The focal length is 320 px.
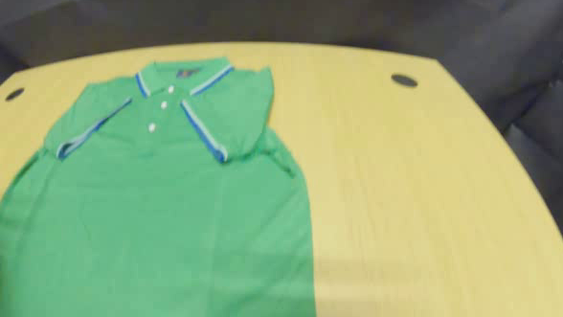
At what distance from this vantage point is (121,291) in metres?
0.229

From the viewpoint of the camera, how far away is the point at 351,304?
235 millimetres

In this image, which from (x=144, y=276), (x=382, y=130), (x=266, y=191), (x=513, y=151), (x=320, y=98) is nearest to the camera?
(x=144, y=276)

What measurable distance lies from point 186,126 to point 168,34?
373mm

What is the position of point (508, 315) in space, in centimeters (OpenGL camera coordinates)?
(23.6, -17.4, -21.0)

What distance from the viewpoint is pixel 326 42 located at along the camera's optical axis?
2.148 ft

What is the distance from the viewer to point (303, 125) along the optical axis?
1.387 feet

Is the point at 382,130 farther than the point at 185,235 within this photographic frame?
Yes

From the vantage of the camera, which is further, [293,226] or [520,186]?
[520,186]

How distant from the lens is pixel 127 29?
1.937ft

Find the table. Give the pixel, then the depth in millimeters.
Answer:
[445, 205], 321 millimeters

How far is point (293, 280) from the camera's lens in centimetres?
25.2

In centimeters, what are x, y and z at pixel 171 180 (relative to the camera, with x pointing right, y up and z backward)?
(-12.4, -2.6, -33.1)

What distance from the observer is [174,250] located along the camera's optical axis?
26.7 cm

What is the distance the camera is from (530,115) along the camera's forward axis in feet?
2.164

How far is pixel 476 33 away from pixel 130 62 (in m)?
0.796

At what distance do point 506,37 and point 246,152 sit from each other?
2.362ft

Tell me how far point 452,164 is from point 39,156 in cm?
58.8
